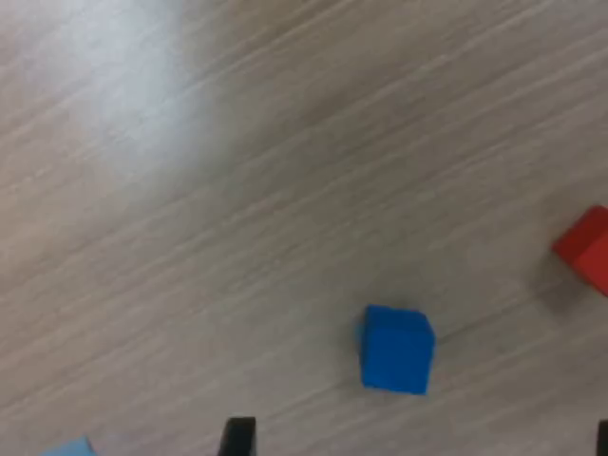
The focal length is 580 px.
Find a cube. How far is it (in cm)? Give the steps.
Location: (397, 341)
Endpoints: (361, 345), (432, 355)
Size in pixels = sqrt((432 - 361)**2 + (355 - 345)**2) = 72 px
Physical size ~ 2.7 cm
Depth = focal length * physical size / size in pixels = 580 * 2.7 / 72 = 21.8 cm
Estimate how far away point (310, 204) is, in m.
0.243
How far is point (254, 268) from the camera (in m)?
0.250
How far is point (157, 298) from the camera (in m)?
0.254
